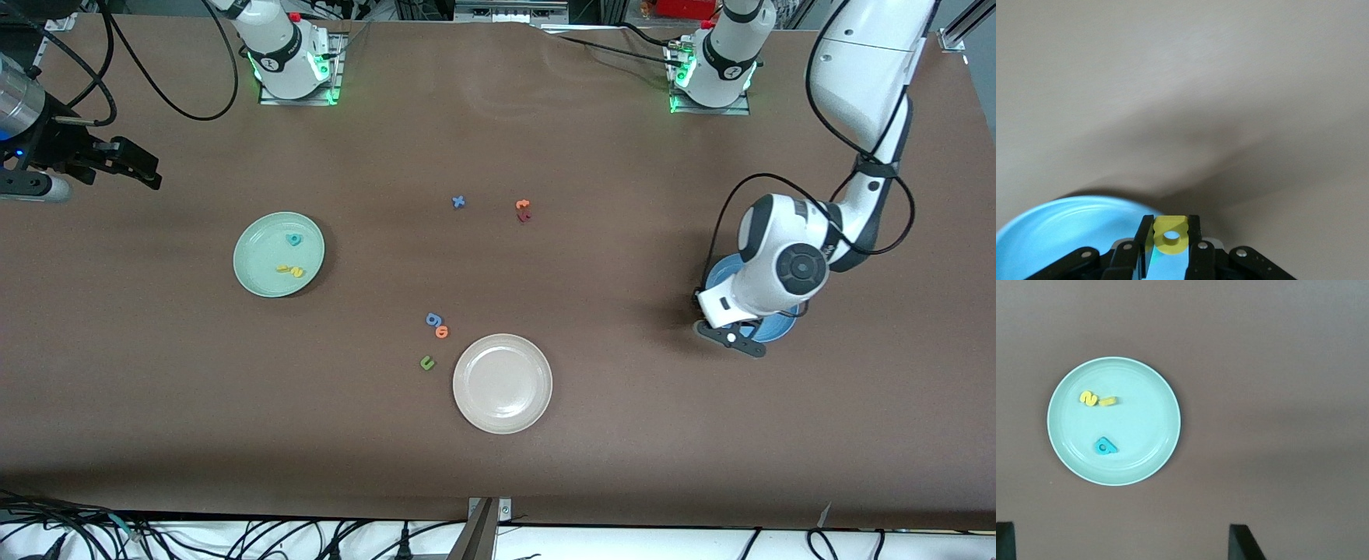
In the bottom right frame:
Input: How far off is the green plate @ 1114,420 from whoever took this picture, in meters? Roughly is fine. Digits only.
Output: 0.56
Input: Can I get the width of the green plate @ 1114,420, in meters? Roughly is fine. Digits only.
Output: 0.20
